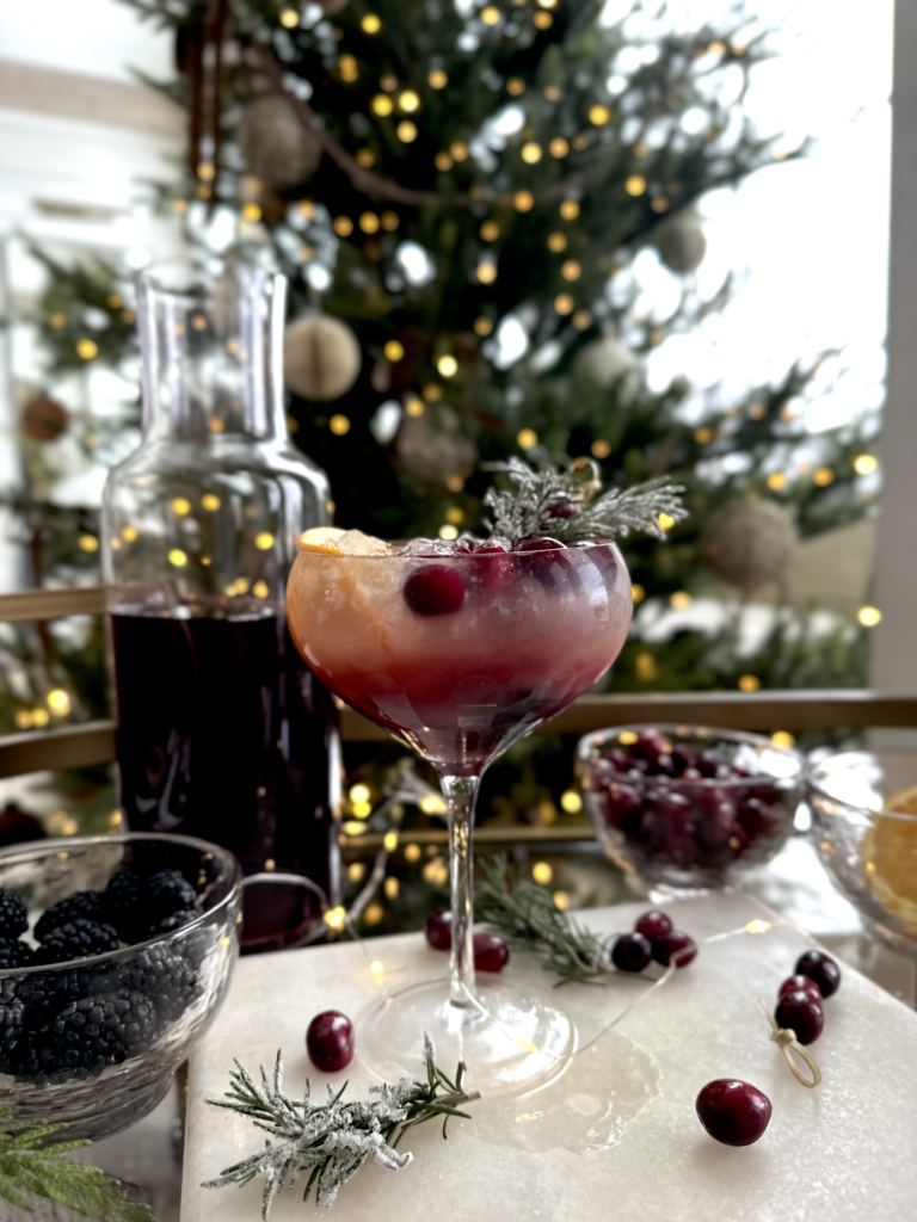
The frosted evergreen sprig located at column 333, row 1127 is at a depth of 311 millimeters.
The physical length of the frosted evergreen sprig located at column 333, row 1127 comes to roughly 77 millimeters.
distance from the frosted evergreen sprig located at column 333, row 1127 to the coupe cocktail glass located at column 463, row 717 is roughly 119 millimeters
